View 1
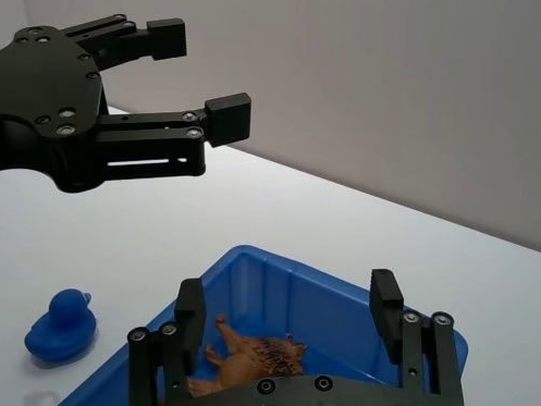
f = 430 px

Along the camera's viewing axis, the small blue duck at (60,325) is 33 cm out.
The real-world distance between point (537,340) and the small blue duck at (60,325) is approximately 39 cm.
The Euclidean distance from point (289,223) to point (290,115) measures 16 cm.
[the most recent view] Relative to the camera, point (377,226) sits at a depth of 49 cm.
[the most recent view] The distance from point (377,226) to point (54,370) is 34 cm.
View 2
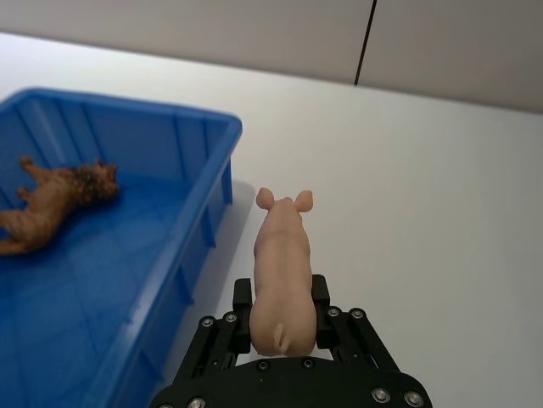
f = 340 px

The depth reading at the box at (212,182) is 20 cm.
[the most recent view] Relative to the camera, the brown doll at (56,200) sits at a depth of 24 cm.
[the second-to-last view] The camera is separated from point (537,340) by 36 cm.
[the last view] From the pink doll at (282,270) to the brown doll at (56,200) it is 18 cm.
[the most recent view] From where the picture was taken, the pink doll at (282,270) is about 15 cm away.
